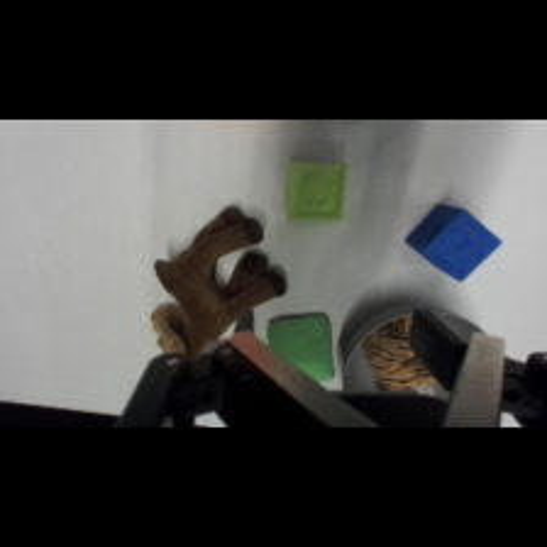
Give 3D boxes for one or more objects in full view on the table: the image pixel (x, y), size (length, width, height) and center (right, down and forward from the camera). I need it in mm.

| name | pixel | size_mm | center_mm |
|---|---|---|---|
| blue block | [452, 240] | [62, 58, 54] | [188, -36, 323] |

